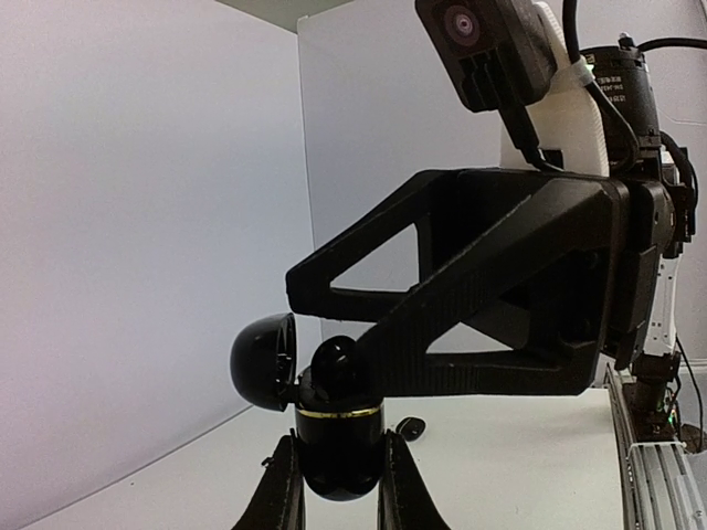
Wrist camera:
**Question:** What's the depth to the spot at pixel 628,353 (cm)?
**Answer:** 10.0 centimeters

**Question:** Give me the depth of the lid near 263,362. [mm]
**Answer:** 94 millimeters

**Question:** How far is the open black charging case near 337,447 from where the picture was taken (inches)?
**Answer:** 3.2 inches

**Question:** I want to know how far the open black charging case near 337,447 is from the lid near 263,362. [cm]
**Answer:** 2.9 centimeters

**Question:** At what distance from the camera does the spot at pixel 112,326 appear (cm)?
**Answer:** 51.8 centimeters

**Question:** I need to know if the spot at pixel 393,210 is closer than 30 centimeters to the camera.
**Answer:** yes

